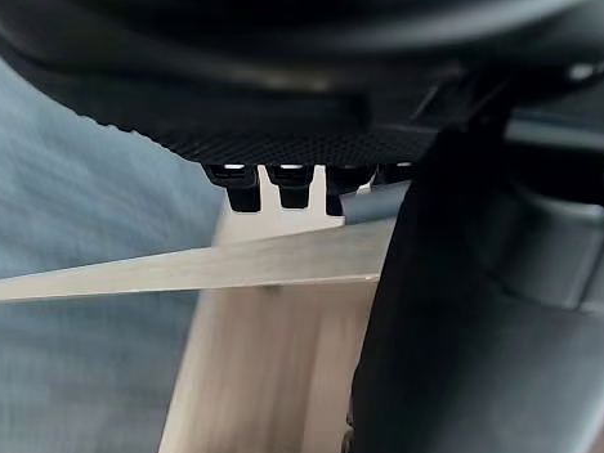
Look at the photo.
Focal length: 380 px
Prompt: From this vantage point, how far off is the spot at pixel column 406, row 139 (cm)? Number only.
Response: 6.3

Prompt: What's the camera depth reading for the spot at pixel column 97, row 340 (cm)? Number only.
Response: 68.3

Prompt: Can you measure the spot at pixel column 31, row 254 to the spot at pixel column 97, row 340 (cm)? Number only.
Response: 17.9

